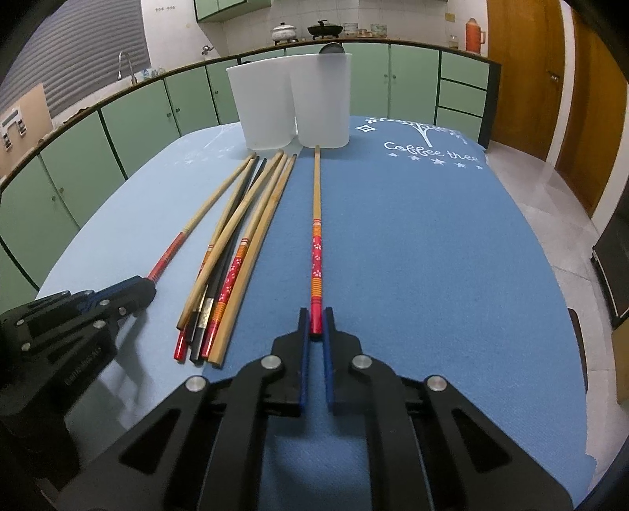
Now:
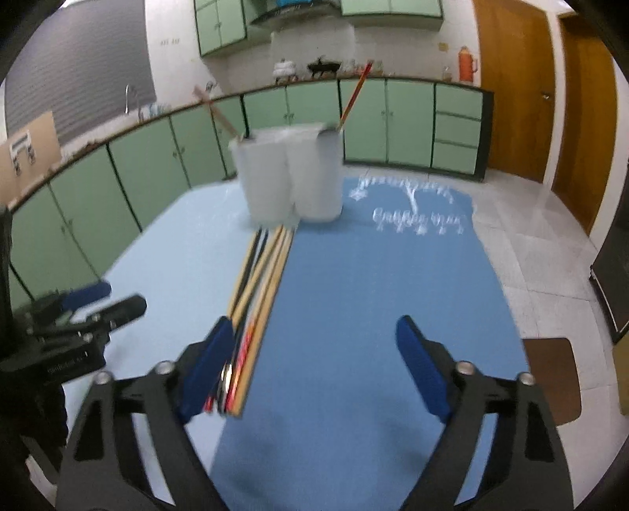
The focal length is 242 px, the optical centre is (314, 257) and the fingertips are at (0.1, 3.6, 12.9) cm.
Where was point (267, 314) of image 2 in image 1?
[262, 233]
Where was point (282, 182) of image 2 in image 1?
[283, 105]
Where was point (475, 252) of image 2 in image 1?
[497, 187]
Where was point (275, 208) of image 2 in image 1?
[275, 134]
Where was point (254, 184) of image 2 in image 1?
[251, 109]
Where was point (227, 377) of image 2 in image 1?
[206, 314]
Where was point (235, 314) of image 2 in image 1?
[224, 231]
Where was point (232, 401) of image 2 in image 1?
[211, 344]
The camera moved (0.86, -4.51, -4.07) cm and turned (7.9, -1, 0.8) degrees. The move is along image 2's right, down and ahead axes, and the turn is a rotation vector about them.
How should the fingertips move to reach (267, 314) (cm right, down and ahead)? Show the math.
In image 1: (262, 233)
Lens distortion: small
Corrected for the turn = (262, 233) rotated by (-7.9, 1, -0.8) degrees = (267, 267)
Shift in y = 267 - 314 = -47 px
Pixels from centre = 267 - 257 = 10 px
Depth = (focal length * move down - pixels from centre * move ahead) / shift = (242 * (-4.51) - 10 * (-4.07)) / (-47) = (-1091.42 - (-40.7)) / (-47) = -1050.72 / (-47) = 22.4 cm
Right of the camera ~ -4.6 cm
Down from the camera ~ 5.5 cm
From the fingertips = (right, down, depth) - fingertips = (-4.6, 5.5, 22.4) - (0.1, 3.6, 12.9) = (-4.7, 1.9, 9.5) cm
Between the fingers? no
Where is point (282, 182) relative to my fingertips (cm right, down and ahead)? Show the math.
In image 1: (283, 105)
Lens distortion: too large to triangulate
Depth by eye ~ 31.6 cm
Right of the camera ~ -4.4 cm
Down from the camera ~ -10.1 cm
From the fingertips = (right, down, depth) - fingertips = (-4.4, -10.1, 31.6) - (0.1, 3.6, 12.9) = (-4.5, -13.7, 18.7) cm
Between the fingers? no
